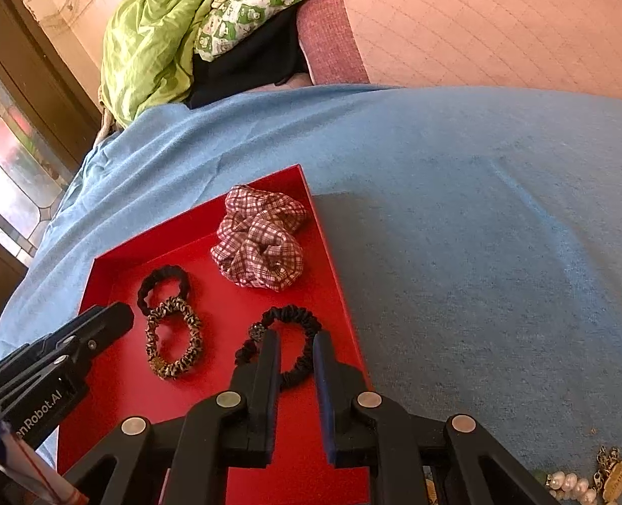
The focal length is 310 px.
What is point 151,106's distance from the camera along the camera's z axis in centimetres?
49.2

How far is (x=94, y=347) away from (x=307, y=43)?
49.4cm

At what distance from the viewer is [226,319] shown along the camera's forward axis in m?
0.214

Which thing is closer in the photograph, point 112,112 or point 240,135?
point 240,135

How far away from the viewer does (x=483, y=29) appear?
0.938 feet

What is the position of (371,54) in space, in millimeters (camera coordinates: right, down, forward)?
(91, -286, 375)

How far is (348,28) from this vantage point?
0.359 metres

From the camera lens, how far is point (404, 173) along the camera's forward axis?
25.7 centimetres

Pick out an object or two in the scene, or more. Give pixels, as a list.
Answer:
- pearl bracelet [581,498]
- thin black scrunchie [284,345]

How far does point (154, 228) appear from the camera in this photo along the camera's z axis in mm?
263

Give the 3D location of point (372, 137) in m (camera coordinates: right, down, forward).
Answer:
(0.066, -0.121, 0.306)

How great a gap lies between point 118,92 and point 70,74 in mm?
583

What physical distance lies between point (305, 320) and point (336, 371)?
92 millimetres

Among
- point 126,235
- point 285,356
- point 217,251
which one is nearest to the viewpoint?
point 285,356

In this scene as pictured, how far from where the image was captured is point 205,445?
57 millimetres

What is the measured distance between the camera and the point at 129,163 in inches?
16.69

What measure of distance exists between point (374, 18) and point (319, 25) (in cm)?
8.7

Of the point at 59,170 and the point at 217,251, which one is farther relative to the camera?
the point at 59,170
